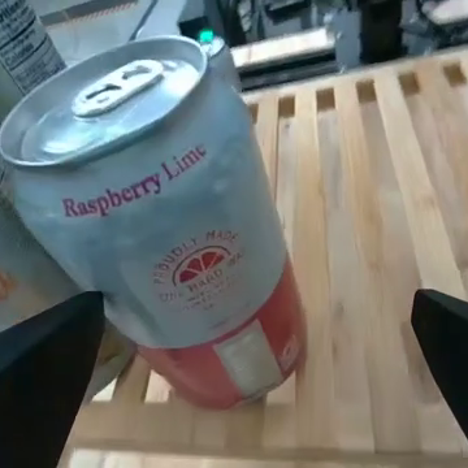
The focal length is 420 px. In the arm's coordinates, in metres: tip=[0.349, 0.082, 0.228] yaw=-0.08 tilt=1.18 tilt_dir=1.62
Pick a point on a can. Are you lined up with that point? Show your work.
Can: at (170, 221)
Going straight down, the gripper lands at: (309, 418)
Offset right in the picture ≈ -0.011 m
Offset up in the picture ≈ 0.004 m
Picture right, in the arm's axes = (cos(yaw), sin(yaw)) = (cos(-0.08), sin(-0.08)) = (0.997, -0.080)
Picture up, in the arm's axes = (-sin(yaw), cos(yaw)) = (0.080, 0.997)
Move = offset right × picture right + offset up × picture up = -0.011 × (0.997, -0.080) + 0.004 × (0.080, 0.997) = (-0.011, 0.005) m
New position = tip + move = (0.349, 0.082) + (-0.011, 0.005) = (0.338, 0.087) m
Length of the move = √((-0.011)² + 0.005²) = 0.012 m
Lined up (within 0.02 m)? 0.012 < 0.02, so yes
